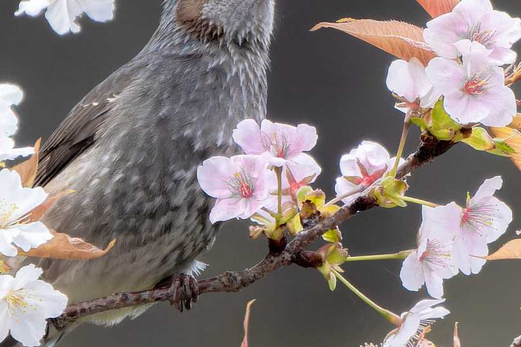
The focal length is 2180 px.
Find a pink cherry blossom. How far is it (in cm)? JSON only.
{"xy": [432, 251], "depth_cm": 71.5}
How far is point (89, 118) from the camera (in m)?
1.070
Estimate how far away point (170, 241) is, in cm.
99.5
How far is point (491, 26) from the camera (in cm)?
66.6
